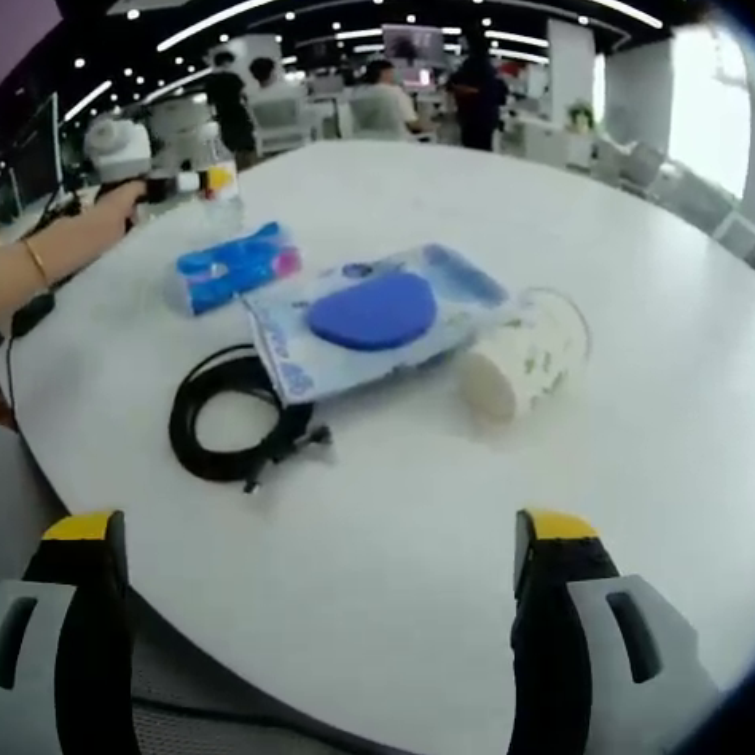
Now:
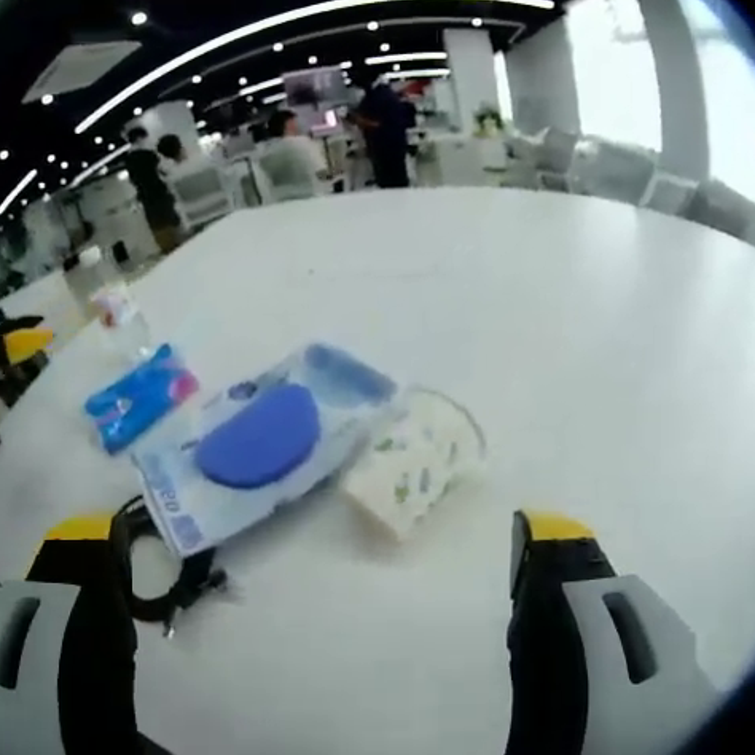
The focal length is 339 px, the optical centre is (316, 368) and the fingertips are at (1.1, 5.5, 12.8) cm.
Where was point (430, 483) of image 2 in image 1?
[550, 365]
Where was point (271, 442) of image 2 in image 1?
[389, 313]
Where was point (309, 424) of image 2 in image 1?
[427, 306]
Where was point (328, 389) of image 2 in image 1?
[444, 283]
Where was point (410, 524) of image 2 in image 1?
[527, 401]
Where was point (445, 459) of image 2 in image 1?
[562, 351]
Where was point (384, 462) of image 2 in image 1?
[514, 336]
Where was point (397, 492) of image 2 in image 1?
[526, 363]
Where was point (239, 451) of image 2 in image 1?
[356, 316]
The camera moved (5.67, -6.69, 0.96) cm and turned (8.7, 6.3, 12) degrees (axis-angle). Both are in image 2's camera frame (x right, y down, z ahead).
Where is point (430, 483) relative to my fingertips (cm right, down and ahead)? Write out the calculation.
Match in image 1: (550, 365)
Lens distortion: too large to triangulate
Depth by eye ~ 17.4 cm
Right of the camera ~ 6.4 cm
Down from the camera ~ 6.4 cm
Offset = (right, down, depth) - fingertips = (6.4, 6.4, 17.4) - (1.1, 5.5, 12.8) = (5.3, 0.9, 4.6) cm
Between the fingers? no
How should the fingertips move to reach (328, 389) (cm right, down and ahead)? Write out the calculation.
Match in image 1: (444, 283)
Lens distortion: too large to triangulate
Depth by eye ~ 28.5 cm
Right of the camera = (x - centre x) * depth / focal length = (328 - 316) * 28.5 / 339 = 1.0 cm
Down from the camera = (y - centre y) * depth / focal length = (389 - 368) * 28.5 / 339 = 1.8 cm
Offset = (right, down, depth) - fingertips = (1.0, 1.8, 28.5) - (1.1, 5.5, 12.8) = (-0.1, -3.7, 15.7) cm
Between the fingers? no
